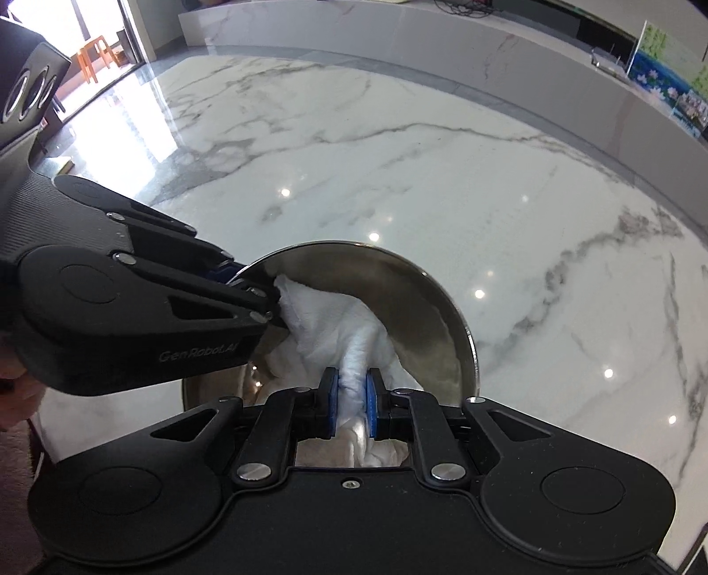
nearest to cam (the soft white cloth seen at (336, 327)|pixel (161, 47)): The soft white cloth seen at (336, 327)
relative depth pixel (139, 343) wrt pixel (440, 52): -38 inches
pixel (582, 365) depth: 8 inches
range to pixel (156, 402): 8 inches
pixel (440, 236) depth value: 10 inches
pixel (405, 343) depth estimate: 6 inches
